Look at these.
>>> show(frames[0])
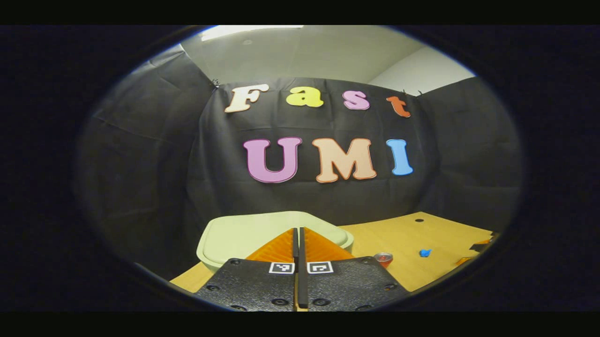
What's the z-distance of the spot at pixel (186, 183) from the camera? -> ~71.1 cm.
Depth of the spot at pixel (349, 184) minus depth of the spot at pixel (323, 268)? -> ~71.6 cm.
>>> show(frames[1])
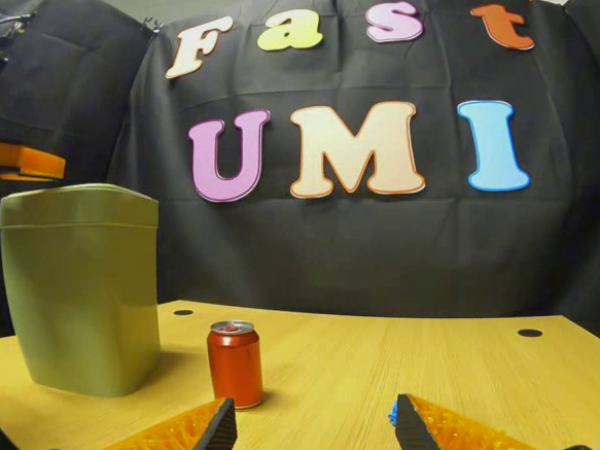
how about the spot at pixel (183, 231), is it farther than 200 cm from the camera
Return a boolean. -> False
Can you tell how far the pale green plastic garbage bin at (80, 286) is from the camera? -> ~32.8 cm.
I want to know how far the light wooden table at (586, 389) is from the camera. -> ~27.2 cm.
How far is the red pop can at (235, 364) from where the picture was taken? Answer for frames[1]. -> ~31.9 cm.
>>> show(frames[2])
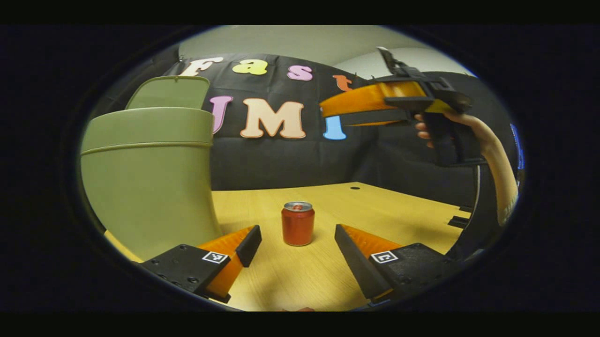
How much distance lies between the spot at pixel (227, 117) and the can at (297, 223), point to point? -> ~71.3 cm.
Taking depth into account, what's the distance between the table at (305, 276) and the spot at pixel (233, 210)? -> ~34.1 cm.
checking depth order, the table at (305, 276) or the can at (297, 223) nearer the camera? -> The table.
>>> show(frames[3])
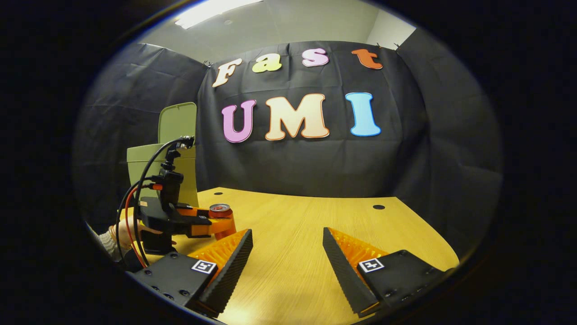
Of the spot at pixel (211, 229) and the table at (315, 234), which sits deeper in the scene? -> The table at (315, 234).
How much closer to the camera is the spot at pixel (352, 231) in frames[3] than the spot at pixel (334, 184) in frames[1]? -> 51.4 cm.
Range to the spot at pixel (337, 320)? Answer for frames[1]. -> ~75.7 cm.
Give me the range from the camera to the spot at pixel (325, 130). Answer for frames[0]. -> ~82.9 cm.
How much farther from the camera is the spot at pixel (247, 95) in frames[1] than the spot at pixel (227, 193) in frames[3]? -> 16.2 cm.
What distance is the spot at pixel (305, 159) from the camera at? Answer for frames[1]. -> ~90.9 cm.
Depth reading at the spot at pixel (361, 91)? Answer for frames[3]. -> ~59.0 cm.
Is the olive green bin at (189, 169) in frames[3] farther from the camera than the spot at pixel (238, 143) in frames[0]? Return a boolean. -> False
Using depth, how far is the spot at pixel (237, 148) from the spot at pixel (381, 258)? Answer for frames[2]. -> ~77.2 cm.
